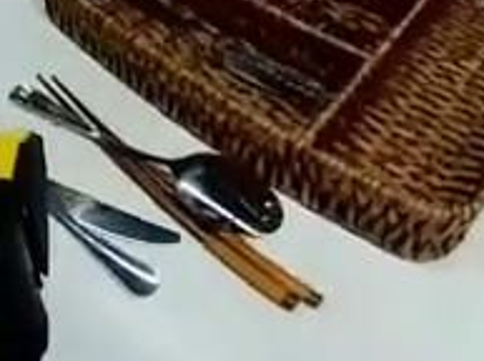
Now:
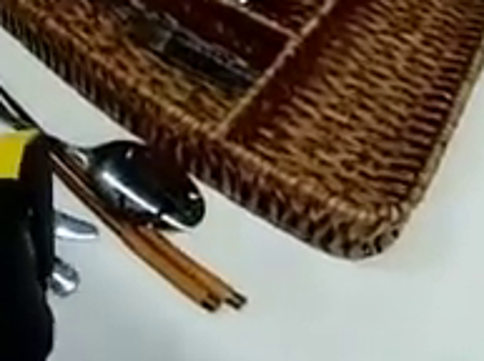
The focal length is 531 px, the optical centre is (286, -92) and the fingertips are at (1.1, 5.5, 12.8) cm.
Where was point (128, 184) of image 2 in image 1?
[208, 194]
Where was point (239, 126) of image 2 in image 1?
[320, 138]
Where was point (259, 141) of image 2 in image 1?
[336, 154]
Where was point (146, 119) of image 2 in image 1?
[228, 133]
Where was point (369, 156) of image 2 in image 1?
[434, 169]
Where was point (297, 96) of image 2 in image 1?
[368, 114]
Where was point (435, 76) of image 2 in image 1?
out of view
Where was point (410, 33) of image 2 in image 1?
[468, 60]
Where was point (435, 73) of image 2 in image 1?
out of view
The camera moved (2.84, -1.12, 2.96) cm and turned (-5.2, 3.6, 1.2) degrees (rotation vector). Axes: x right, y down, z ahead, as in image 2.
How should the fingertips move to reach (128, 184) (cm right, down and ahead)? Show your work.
Same point in image 1: (208, 194)
Lens distortion: too large to triangulate
Depth by eye ≈ 24.8 cm
Right of the camera ≈ -8.5 cm
Down from the camera ≈ 14.9 cm
Offset = (right, down, depth) − fingertips = (-8.5, 14.9, 24.8) − (1.1, 5.5, 12.8) = (-9.6, 9.4, 12.0) cm
Between the fingers? no
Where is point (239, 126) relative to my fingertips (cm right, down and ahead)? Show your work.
Same point in image 1: (320, 138)
Lens distortion: too large to triangulate
Depth by eye ≈ 25.9 cm
Right of the camera ≈ -2.5 cm
Down from the camera ≈ 11.4 cm
Offset = (right, down, depth) − fingertips = (-2.5, 11.4, 25.9) − (1.1, 5.5, 12.8) = (-3.6, 5.9, 13.1) cm
Between the fingers? no
